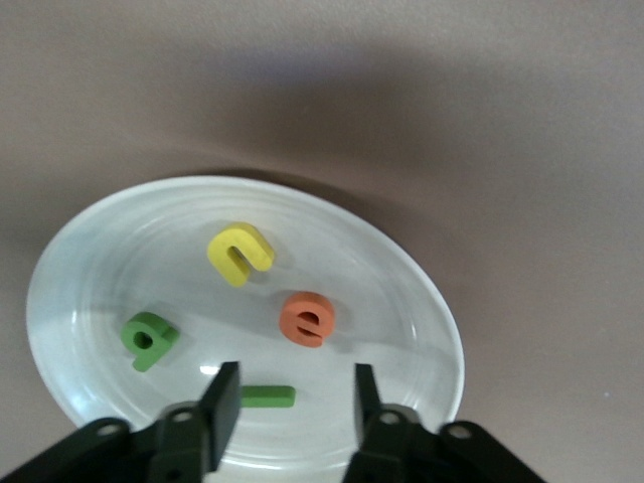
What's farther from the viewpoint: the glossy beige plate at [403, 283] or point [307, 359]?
point [307, 359]

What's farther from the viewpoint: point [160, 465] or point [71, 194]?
point [71, 194]

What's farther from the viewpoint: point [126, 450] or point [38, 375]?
point [38, 375]

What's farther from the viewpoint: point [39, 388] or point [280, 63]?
point [39, 388]

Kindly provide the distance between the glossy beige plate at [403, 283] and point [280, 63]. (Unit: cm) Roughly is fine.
10 centimetres

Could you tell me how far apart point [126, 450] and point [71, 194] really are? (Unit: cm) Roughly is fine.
12 centimetres

